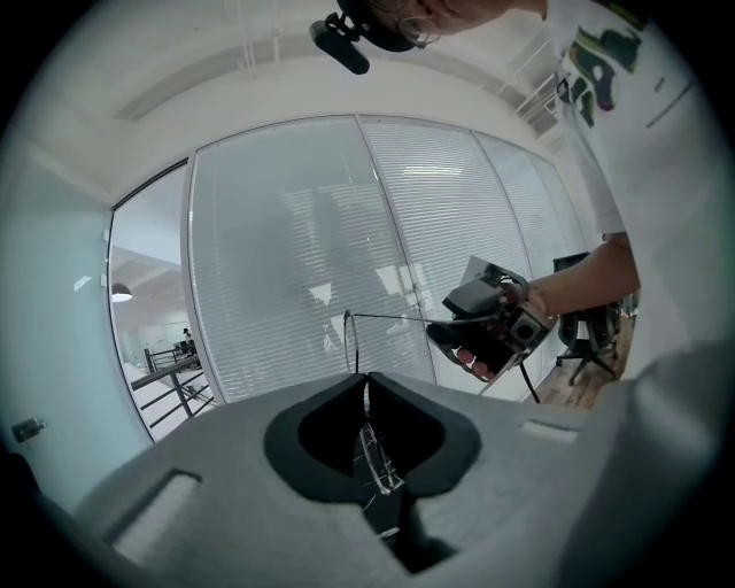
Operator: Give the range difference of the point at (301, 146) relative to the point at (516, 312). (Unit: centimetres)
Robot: about 56.1 centimetres
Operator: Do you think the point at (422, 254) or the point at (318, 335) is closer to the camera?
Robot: the point at (318, 335)
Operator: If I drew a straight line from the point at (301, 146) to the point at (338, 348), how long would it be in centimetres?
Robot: about 105.6 centimetres
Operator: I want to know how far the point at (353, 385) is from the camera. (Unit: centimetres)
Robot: about 8.8 centimetres
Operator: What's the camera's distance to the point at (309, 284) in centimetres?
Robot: about 73.0 centimetres
